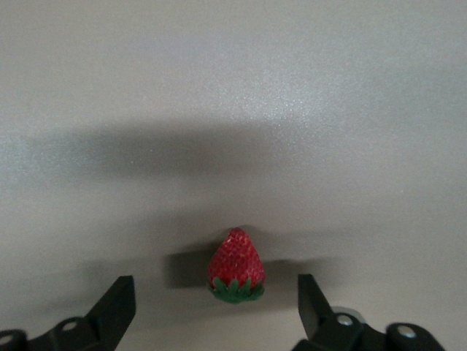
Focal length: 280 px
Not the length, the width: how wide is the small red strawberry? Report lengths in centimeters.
2.7cm.
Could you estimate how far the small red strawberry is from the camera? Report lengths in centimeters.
13.8cm.
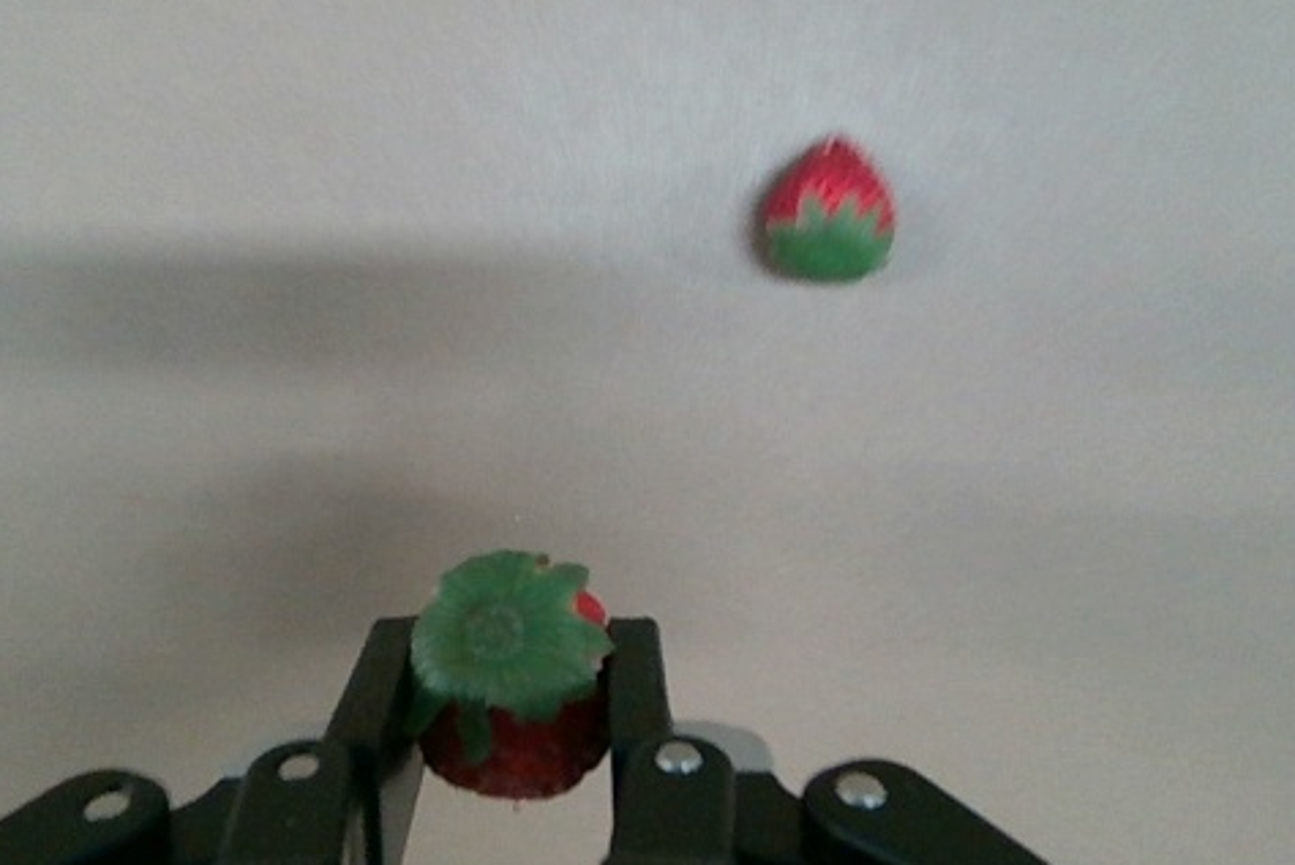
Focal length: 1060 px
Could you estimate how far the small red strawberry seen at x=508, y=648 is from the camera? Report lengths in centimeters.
14.0cm.
